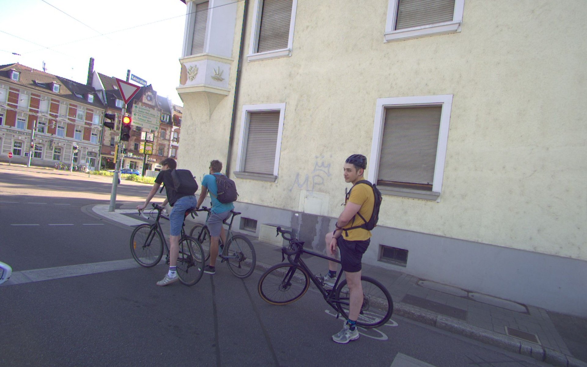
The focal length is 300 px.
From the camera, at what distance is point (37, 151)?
155 ft

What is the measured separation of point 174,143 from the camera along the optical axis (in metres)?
67.2

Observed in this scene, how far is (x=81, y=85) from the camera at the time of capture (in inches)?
2164

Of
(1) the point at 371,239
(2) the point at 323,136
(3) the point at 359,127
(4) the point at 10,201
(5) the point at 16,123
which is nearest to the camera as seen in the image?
(1) the point at 371,239

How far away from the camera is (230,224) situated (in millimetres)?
5106

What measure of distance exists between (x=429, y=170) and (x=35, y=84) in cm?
6113

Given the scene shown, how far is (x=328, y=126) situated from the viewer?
7.41 m

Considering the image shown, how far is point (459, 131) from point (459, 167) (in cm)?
69

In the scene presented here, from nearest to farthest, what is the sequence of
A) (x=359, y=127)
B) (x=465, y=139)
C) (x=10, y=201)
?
(x=465, y=139), (x=359, y=127), (x=10, y=201)

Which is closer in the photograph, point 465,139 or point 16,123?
point 465,139

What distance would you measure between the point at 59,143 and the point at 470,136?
60.6 meters

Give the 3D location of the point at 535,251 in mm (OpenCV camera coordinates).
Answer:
(4189, 1004, 5250)

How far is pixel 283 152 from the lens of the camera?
26.6 feet

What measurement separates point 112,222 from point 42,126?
52.9 m

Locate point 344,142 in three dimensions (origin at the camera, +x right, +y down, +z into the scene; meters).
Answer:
(1.19, -1.14, 7.19)

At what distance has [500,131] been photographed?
221 inches

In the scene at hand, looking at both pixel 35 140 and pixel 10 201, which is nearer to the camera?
pixel 10 201

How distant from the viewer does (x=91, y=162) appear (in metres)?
53.8

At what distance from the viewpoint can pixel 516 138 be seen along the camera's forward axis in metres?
5.48

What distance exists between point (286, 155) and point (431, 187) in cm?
364

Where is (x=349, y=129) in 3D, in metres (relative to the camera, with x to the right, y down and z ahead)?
(1.30, -1.41, 7.13)

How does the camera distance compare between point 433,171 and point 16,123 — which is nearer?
point 433,171

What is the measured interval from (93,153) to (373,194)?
62939 millimetres
